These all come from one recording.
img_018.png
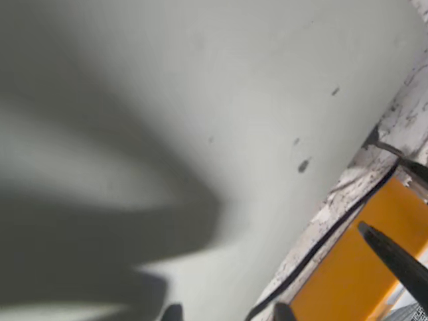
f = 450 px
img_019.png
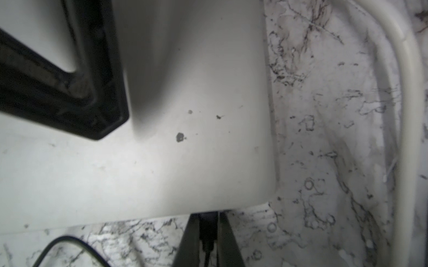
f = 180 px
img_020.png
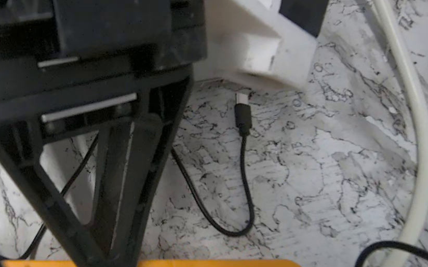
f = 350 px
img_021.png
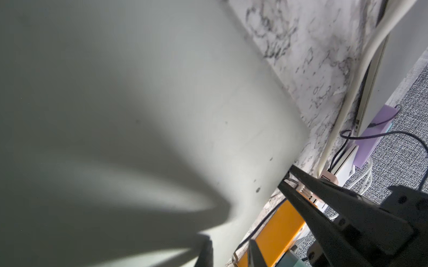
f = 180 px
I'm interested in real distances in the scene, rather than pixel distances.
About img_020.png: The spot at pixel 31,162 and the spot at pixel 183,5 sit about 6 centimetres from each other.
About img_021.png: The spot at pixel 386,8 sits 13 centimetres from the camera.
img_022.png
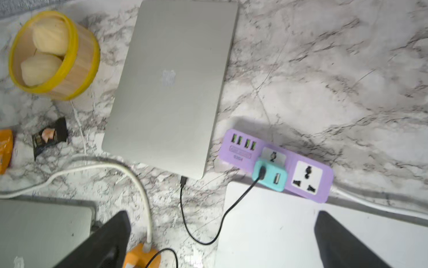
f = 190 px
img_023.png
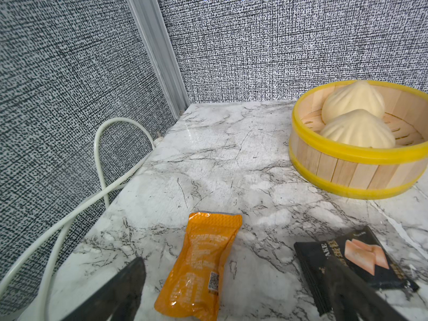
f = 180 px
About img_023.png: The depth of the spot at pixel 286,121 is 34 centimetres.
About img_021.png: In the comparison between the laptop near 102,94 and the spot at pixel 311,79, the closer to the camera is the laptop near 102,94.
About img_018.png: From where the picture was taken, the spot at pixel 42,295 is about 7 centimetres away.
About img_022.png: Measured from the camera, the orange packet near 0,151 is 45 centimetres away.
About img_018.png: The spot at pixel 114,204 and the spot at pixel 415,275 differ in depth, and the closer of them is the spot at pixel 114,204.
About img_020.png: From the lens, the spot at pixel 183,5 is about 10 centimetres away.
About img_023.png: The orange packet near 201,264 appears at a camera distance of 17 centimetres.
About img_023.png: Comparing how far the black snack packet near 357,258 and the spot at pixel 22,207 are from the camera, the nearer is the black snack packet near 357,258.
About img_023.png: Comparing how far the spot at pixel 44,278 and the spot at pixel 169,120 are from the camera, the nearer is the spot at pixel 44,278.
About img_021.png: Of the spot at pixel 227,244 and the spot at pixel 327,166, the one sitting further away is the spot at pixel 327,166.
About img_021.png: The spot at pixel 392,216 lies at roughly 10 centimetres from the camera.
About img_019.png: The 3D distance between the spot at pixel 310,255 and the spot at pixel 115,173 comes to 11 centimetres.
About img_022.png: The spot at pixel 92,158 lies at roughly 40 centimetres from the camera.
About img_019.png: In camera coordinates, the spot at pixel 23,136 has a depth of 8 centimetres.
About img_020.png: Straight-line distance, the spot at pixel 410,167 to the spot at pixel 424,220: 3 centimetres.
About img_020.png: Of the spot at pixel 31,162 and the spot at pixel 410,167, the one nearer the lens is the spot at pixel 31,162.
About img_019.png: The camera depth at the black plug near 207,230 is 9 centimetres.
